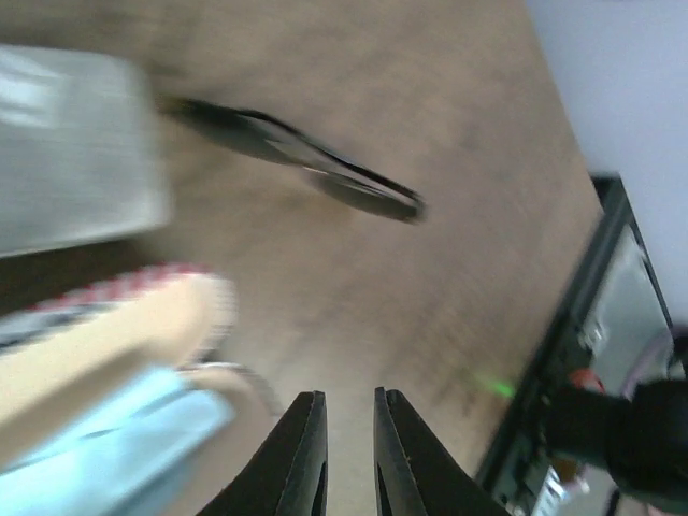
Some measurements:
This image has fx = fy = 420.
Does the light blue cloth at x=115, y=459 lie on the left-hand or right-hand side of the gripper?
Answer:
left
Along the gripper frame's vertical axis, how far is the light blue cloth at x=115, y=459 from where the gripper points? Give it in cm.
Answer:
down: 6.6
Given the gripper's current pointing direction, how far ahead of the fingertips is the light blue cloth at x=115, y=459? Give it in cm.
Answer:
4.2
